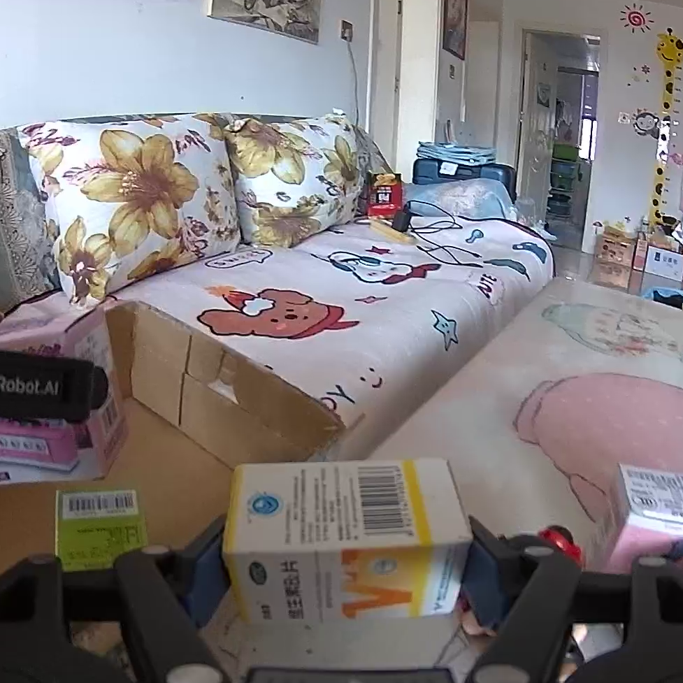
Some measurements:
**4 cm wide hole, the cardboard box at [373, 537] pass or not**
no

